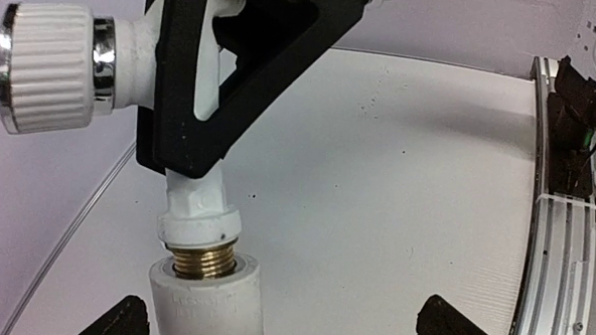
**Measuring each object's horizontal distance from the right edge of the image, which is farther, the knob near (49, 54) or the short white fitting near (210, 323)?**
the knob

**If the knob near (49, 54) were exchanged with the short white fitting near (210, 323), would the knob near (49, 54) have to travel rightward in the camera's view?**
yes

